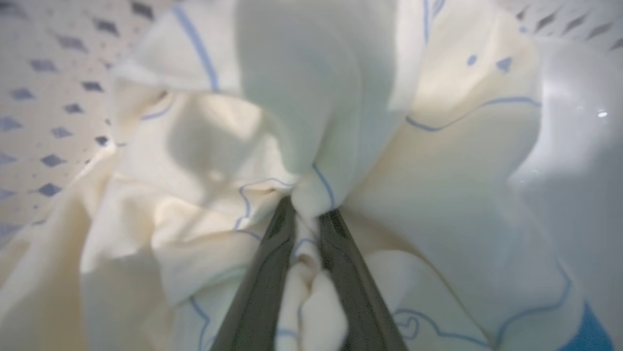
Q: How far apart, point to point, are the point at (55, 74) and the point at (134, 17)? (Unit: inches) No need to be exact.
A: 2in
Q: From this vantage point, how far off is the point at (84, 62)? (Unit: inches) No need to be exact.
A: 4in
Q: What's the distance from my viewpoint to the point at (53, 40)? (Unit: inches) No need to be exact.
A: 3in
